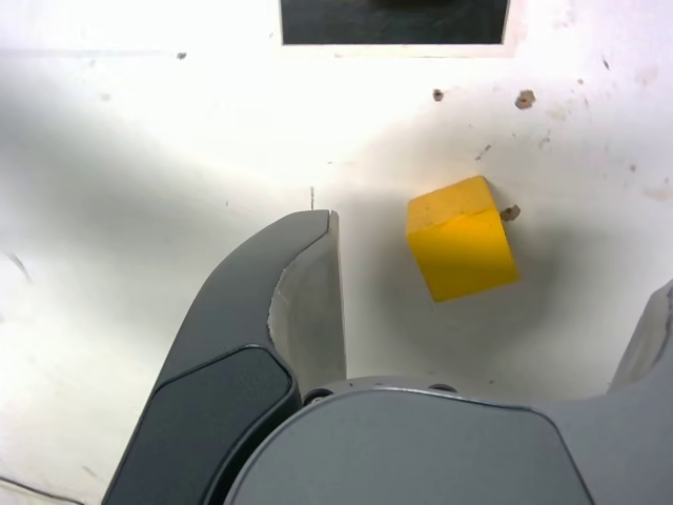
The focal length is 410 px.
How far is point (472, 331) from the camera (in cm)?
25.2
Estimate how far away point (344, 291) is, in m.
0.255
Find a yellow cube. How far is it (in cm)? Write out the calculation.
Position in the image: (456, 239)
Endpoints: (440, 189), (475, 293)
Apparent size = √((475 - 440)² + (293 - 189)²) = 110 px
Physical size ≈ 5.4 cm
Depth = focal length × physical size / apparent size = 410 × 5.4 / 110 = 20.1 cm
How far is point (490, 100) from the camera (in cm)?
18.6
